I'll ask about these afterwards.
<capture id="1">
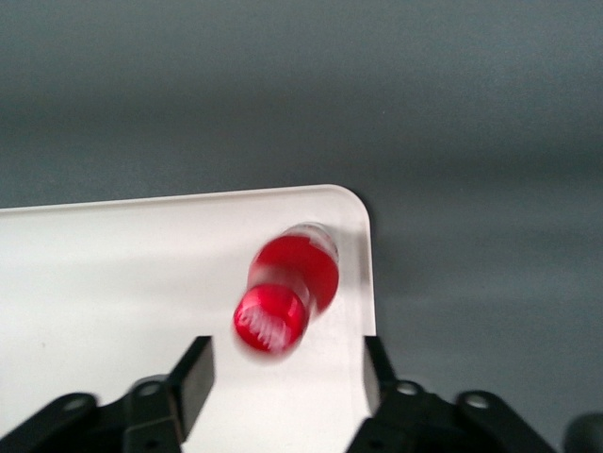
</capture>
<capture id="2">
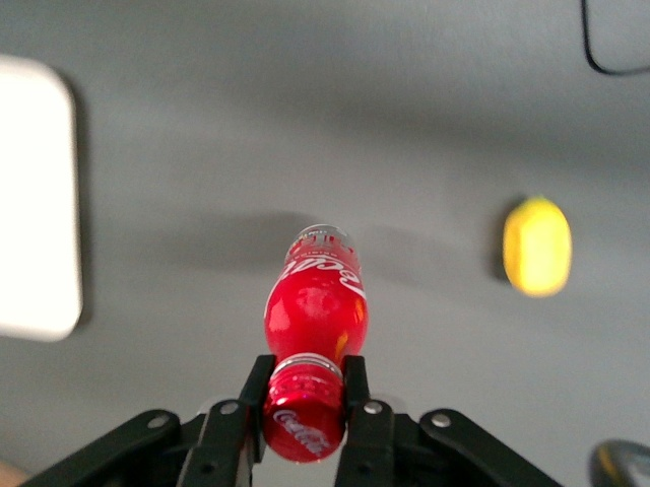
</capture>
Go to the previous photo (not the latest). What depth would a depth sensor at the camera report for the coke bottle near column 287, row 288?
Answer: 17.8 cm
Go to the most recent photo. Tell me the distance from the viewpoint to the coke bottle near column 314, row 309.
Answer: 16.3 cm
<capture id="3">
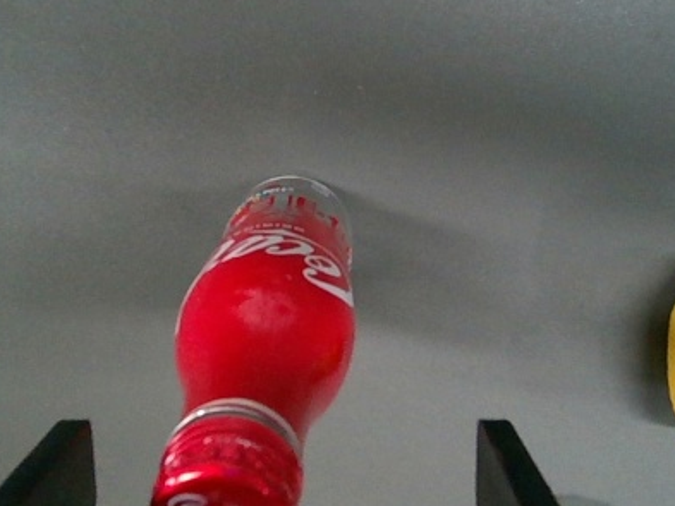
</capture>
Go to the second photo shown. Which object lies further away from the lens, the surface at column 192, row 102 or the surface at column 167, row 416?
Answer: the surface at column 192, row 102
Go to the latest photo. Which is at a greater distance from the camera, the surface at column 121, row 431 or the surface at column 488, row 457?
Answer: the surface at column 121, row 431
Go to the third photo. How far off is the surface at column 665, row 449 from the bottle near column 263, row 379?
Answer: 25.4 cm
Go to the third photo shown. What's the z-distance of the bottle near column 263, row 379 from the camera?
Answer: 15.2 cm
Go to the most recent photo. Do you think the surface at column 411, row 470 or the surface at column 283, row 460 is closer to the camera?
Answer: the surface at column 283, row 460
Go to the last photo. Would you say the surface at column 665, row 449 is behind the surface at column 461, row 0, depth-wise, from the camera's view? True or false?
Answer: true
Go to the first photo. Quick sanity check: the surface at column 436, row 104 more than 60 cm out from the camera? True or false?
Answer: false
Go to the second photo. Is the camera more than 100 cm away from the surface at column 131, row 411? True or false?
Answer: false
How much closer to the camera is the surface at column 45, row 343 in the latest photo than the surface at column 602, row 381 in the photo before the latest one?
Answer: 10.7 cm
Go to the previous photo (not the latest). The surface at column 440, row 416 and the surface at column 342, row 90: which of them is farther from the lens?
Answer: the surface at column 342, row 90
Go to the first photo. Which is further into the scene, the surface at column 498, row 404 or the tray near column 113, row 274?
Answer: the tray near column 113, row 274
